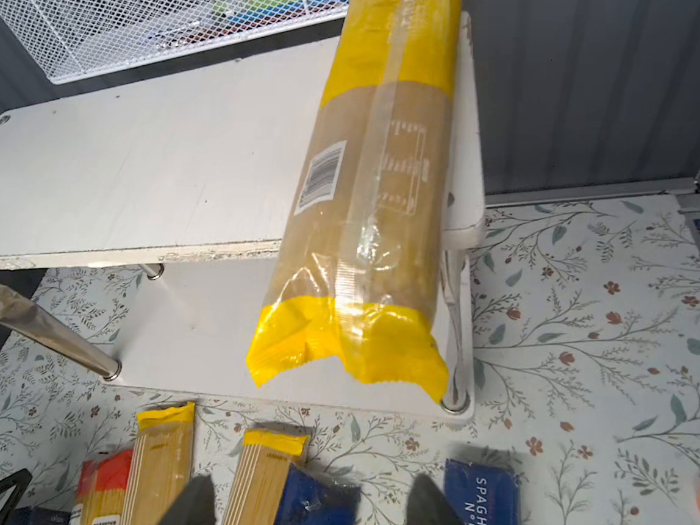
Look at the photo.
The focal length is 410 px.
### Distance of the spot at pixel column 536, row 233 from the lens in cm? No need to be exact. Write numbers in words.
Sixty centimetres

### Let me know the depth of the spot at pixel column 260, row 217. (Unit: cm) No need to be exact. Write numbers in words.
Twenty-four centimetres

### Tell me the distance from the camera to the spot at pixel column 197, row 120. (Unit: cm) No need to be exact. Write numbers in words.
Thirty-two centimetres

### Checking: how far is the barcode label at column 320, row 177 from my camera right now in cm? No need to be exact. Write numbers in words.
Twenty centimetres

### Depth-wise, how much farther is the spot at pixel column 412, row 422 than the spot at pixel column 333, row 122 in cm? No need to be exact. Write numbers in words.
Twenty-seven centimetres

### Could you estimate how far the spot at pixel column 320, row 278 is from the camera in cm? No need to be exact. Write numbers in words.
Seventeen centimetres

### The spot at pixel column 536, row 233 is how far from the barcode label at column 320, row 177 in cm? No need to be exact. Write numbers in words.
Forty-nine centimetres

